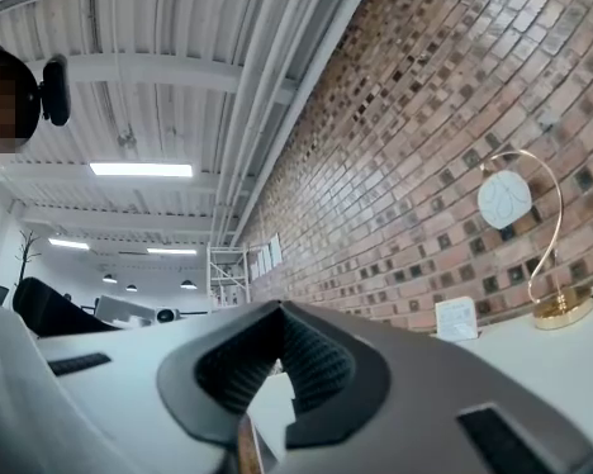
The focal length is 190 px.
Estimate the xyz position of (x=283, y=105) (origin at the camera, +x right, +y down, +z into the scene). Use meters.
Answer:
(-0.122, -1.387, 1.727)

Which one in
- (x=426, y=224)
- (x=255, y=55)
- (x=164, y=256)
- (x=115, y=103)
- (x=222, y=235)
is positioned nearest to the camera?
(x=426, y=224)

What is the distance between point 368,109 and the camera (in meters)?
0.782

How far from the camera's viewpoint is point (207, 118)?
176.0 cm

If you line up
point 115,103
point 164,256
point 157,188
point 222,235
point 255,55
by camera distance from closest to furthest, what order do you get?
1. point 255,55
2. point 115,103
3. point 157,188
4. point 222,235
5. point 164,256

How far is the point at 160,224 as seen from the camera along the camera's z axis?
344.1 centimetres

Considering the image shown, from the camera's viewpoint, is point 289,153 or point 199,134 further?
point 199,134

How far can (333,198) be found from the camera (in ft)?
3.572

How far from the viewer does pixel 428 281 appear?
62.1cm

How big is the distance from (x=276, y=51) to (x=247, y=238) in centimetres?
254.1

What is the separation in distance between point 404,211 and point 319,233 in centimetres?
60.7

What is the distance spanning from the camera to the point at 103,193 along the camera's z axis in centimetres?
237.1

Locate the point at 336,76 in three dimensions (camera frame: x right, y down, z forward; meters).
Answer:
(0.278, -0.992, 0.939)

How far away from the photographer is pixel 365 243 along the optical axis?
89.6cm

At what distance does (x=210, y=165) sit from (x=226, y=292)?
2.093 m

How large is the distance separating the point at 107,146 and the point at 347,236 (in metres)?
3.042

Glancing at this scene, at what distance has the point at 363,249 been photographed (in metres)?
0.910

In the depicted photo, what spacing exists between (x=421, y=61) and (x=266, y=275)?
2.202m

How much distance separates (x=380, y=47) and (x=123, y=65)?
1.949m

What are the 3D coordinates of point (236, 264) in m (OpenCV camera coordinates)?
(-1.087, 0.517, 3.412)

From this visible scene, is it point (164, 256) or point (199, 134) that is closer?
point (199, 134)

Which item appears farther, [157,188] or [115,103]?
[157,188]

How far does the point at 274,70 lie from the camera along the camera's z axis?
114.9cm
